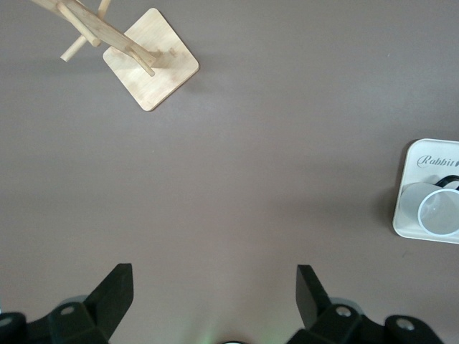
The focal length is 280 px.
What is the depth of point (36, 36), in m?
0.64
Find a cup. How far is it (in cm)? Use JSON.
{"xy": [431, 206], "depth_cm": 60.4}
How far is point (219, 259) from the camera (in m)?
0.68
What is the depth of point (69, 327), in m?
0.10
